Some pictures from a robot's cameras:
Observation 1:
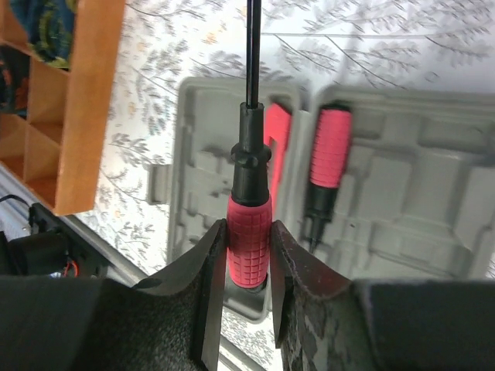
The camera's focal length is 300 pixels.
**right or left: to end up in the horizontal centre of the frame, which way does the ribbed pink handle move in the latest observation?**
left

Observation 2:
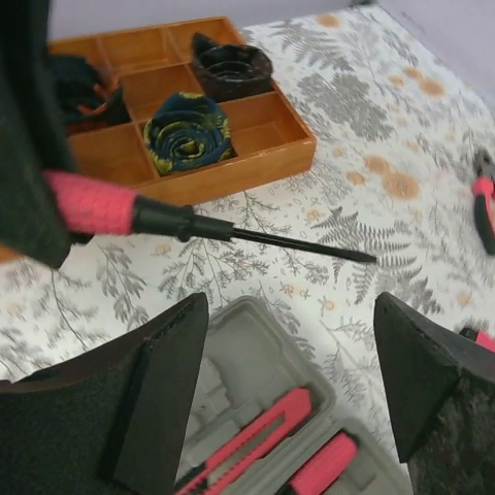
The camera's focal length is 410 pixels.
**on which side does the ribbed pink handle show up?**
left

